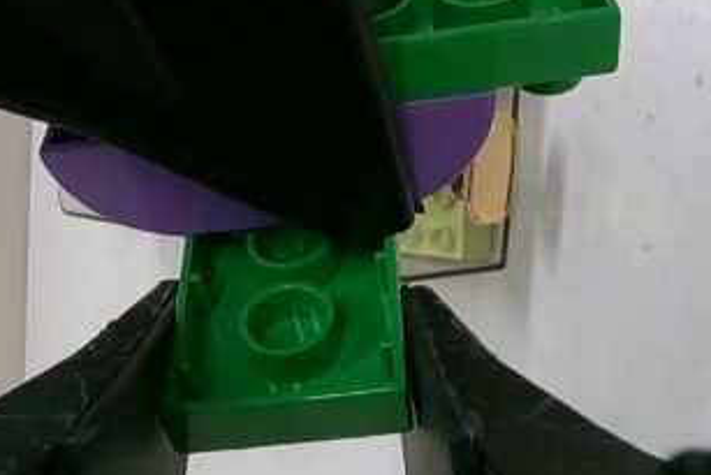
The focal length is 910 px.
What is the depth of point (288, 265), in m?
0.128
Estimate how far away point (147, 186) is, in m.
0.128
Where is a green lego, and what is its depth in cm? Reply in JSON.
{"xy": [288, 357], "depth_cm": 11.7}
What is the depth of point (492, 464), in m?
0.076
